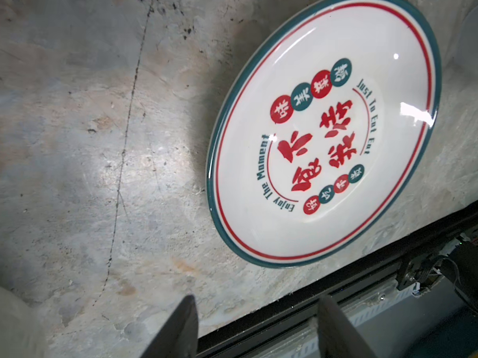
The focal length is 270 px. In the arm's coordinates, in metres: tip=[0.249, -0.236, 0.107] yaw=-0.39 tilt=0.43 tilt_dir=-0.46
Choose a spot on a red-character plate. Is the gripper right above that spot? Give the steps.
Red-character plate: at (326, 119)
Where the gripper would land: (189, 168)
Error right in the picture ≈ 0.103 m
Error up in the picture ≈ 0.018 m
Picture right, in the arm's axes = (cos(yaw), sin(yaw)) = (cos(-0.39), sin(-0.39)) = (0.925, -0.380)
Picture up, in the arm's axes = (-sin(yaw), cos(yaw)) = (0.380, 0.925)
Move = error right · picture right + error up · picture up = 0.103 · (0.925, -0.380) + 0.018 · (0.380, 0.925) = (0.102, -0.022) m
Target = tip + move = (0.249, -0.236) + (0.102, -0.022) = (0.351, -0.258) m
Length of the move = √(0.102² + (-0.022)²) = 0.104 m
Lined up (within 0.02 m)? 0.104 ≥ 0.02, so no
